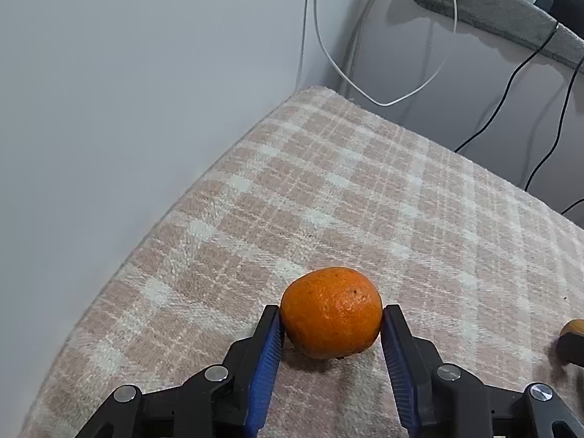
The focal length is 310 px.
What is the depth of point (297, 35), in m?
0.211
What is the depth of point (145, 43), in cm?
8.3
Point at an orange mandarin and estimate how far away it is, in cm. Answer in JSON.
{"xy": [331, 311], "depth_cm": 10.1}
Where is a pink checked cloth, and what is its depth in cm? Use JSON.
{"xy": [389, 199], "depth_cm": 20.6}
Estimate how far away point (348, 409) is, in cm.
11.2
